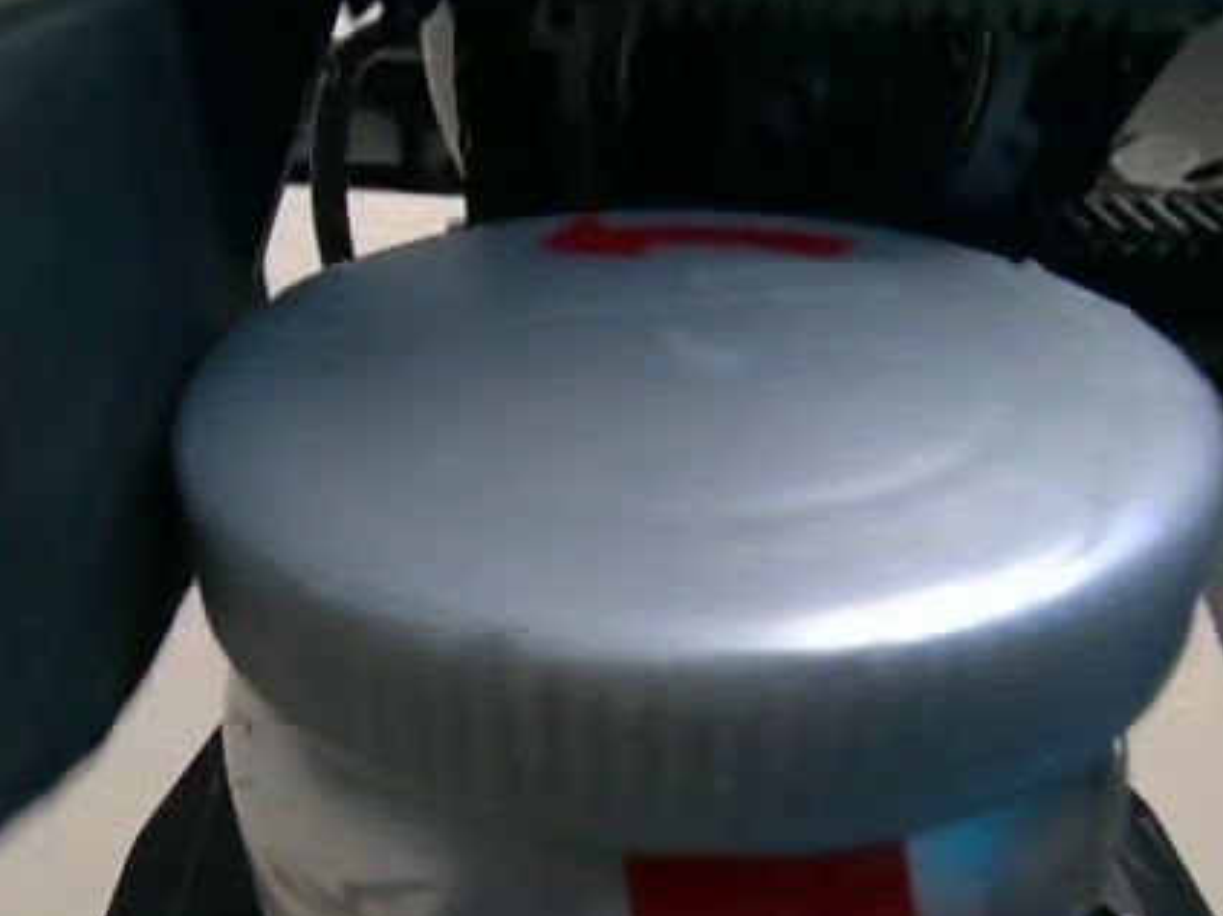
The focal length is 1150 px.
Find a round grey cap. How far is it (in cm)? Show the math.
Pixel: (704, 515)
Edge pixels: (192, 516), (1206, 551)
Apparent size = √((1206 − 192)² + (551 − 516)²) = 1015 px
Real size ≈ 5.4 cm
Depth = focal length × real size / apparent size = 1150 × 5.4 / 1015 = 6.1 cm
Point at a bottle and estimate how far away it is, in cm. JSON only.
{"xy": [692, 891], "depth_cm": 5.9}
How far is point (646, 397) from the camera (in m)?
0.07
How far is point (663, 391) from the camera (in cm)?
6.8
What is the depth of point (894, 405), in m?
0.07
